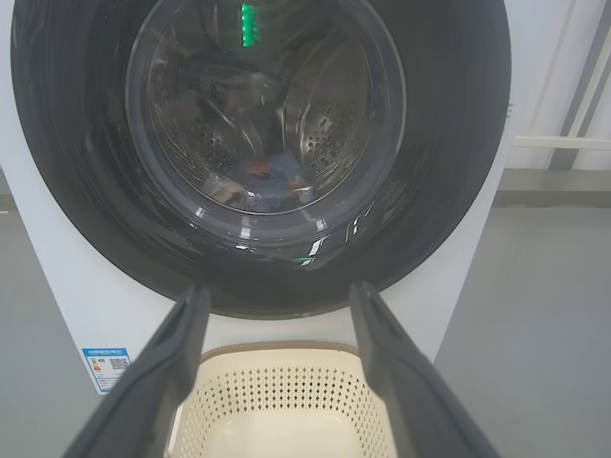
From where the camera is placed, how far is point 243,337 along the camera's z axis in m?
0.523

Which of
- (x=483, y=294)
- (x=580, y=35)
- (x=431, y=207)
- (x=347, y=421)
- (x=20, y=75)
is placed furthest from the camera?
(x=580, y=35)

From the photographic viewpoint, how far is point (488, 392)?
0.626 meters

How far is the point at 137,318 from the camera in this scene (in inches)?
18.95

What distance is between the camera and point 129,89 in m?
0.341

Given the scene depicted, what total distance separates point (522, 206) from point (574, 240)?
0.828 ft

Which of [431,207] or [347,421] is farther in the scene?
[347,421]

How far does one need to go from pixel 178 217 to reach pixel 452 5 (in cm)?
34.7

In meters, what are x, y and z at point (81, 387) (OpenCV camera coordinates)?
(-0.385, 0.275, 0.581)

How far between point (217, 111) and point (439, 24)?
239mm

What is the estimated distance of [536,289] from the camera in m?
0.895

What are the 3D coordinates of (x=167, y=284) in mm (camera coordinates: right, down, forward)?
(-164, 67, 413)

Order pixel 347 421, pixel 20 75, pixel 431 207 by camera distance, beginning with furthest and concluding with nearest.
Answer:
pixel 347 421 → pixel 431 207 → pixel 20 75

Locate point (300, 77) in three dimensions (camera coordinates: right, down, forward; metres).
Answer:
(-0.005, -0.165, 0.384)

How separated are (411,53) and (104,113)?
30.4cm

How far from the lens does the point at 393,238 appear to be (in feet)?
1.370

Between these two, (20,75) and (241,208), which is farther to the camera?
(241,208)

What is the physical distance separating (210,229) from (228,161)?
8.6 cm

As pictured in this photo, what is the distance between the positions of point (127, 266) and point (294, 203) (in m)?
0.214

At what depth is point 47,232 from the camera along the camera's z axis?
0.398 metres

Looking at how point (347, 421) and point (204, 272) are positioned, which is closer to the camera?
point (204, 272)

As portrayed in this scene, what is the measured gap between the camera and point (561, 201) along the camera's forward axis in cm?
137.5

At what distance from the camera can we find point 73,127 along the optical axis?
0.325m
